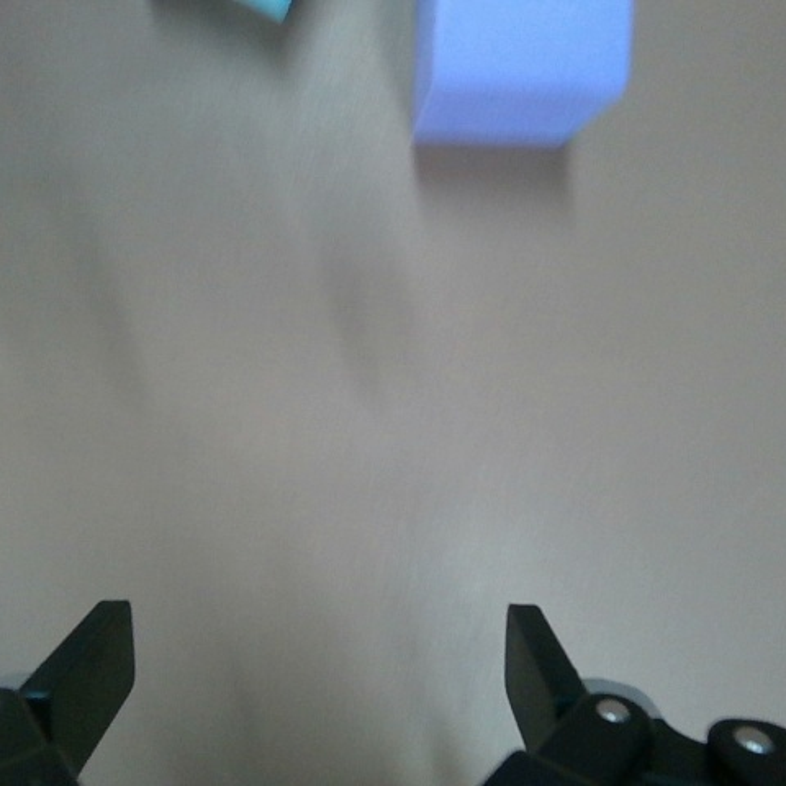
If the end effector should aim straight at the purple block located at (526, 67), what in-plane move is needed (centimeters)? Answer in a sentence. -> 6.2 centimeters to the right and 16.1 centimeters up should do it.
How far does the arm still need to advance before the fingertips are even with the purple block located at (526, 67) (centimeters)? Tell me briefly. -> Estimated 4.4 centimeters.
